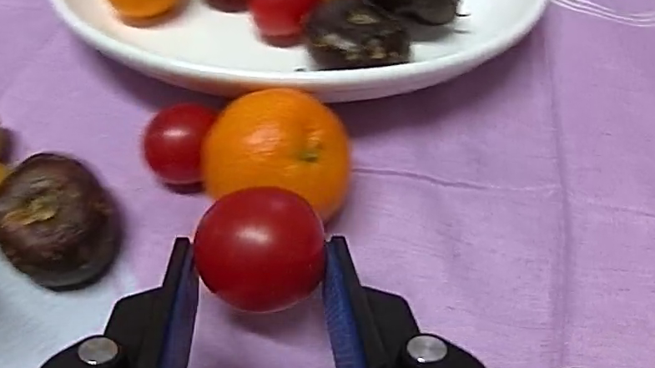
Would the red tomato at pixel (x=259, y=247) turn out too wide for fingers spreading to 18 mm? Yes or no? Yes.
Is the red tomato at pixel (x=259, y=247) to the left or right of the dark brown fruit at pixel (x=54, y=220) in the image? Right.
